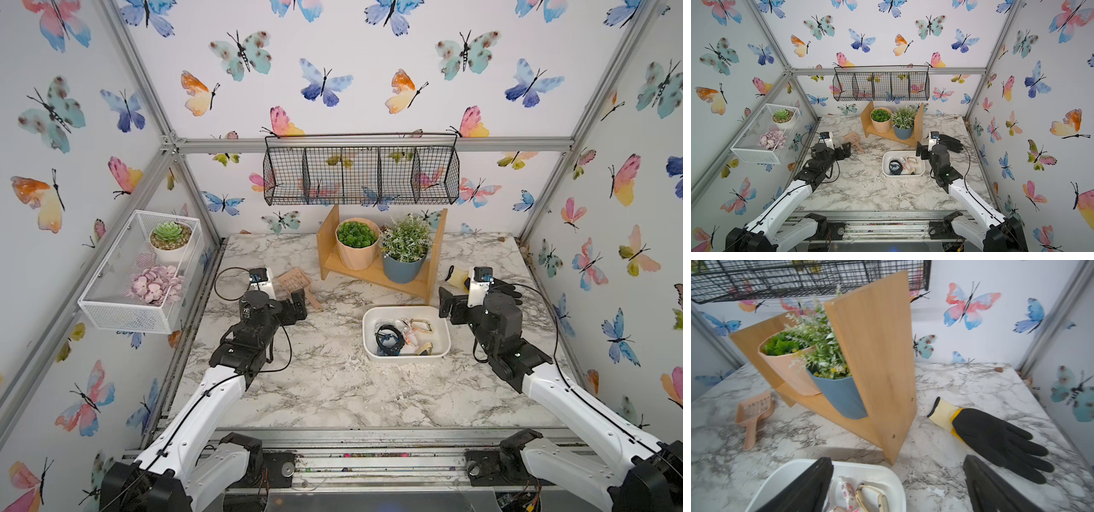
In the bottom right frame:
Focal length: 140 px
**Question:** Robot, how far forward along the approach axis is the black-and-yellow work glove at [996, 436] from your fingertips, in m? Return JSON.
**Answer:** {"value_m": 0.167}

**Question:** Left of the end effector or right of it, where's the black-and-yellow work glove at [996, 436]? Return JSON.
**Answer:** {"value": "right"}

